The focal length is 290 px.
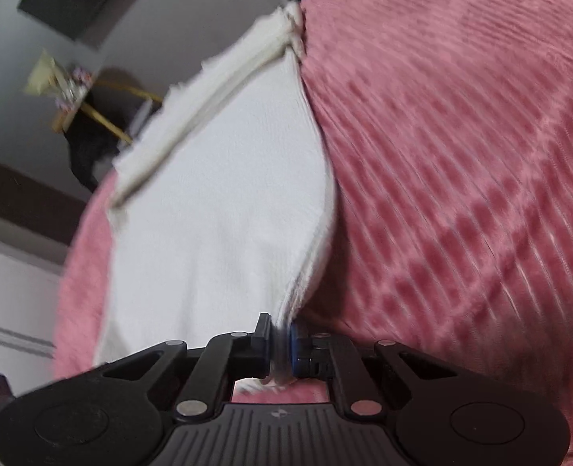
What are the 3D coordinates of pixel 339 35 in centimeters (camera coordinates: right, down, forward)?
(5.6, -20.7, 25.7)

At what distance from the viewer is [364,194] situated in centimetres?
18.8

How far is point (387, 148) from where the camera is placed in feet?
0.609

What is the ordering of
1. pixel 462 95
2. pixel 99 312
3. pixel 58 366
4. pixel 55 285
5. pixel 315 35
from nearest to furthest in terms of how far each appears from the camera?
pixel 462 95, pixel 315 35, pixel 99 312, pixel 58 366, pixel 55 285

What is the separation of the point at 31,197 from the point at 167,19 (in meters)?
2.110

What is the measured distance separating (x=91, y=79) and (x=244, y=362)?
5.894 ft

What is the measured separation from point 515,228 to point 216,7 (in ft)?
6.041

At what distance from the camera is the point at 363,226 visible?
181 mm

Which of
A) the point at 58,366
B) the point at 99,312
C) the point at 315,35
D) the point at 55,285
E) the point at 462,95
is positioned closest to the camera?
the point at 462,95

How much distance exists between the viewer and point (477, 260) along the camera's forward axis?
0.131 metres

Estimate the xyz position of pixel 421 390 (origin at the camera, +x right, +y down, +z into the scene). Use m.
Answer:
(0.033, 0.037, 0.059)

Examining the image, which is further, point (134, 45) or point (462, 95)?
point (134, 45)

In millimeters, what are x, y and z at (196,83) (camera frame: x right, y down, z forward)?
(-155, -264, 456)

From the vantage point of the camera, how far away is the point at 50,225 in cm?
245.0

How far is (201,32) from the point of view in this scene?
4.701 feet

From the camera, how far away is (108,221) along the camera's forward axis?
1.630 feet

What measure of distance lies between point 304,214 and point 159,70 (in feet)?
6.290

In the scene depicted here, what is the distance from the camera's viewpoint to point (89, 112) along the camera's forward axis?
1339 mm

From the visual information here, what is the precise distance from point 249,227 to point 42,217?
3.273m

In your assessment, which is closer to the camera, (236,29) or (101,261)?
(101,261)

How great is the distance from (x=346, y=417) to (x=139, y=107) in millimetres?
2146

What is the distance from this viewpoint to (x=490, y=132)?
0.465 feet

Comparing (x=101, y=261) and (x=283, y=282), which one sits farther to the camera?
(x=101, y=261)
